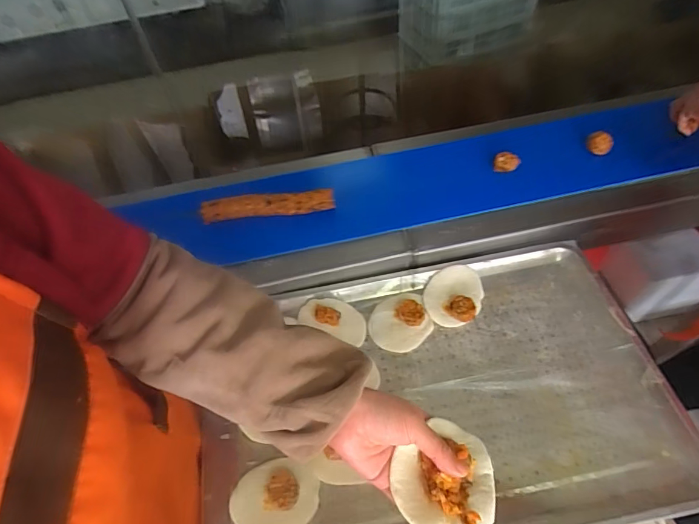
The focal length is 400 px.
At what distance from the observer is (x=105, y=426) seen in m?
0.243

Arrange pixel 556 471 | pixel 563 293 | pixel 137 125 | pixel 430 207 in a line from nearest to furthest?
pixel 556 471
pixel 563 293
pixel 430 207
pixel 137 125

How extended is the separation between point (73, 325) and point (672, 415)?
2.182 ft

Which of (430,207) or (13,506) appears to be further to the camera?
(430,207)

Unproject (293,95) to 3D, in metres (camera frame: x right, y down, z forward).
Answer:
(-0.249, -0.740, 1.797)

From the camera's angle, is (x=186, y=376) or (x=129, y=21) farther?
(x=129, y=21)

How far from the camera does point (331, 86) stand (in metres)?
1.734

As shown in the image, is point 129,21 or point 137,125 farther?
point 129,21

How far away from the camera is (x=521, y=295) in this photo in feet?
2.100

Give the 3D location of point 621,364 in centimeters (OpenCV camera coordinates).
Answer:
(37.7, 14.2, 56.0)

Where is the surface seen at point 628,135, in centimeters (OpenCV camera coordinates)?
(51.1, -23.2, 73.9)

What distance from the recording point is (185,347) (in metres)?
0.321

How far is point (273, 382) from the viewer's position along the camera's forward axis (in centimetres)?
31.9

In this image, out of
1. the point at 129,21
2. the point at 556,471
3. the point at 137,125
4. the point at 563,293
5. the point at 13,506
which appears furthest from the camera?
the point at 129,21

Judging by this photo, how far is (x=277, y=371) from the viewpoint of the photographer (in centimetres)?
32.0

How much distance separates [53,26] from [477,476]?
7.361 ft

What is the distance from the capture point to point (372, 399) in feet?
1.120

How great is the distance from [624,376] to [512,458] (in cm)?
19.5

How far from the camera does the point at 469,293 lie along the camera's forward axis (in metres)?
0.648

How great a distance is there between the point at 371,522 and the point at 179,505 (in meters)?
0.223

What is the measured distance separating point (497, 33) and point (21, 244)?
2.038 m

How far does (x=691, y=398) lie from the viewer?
0.834m

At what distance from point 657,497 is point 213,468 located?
1.785 feet
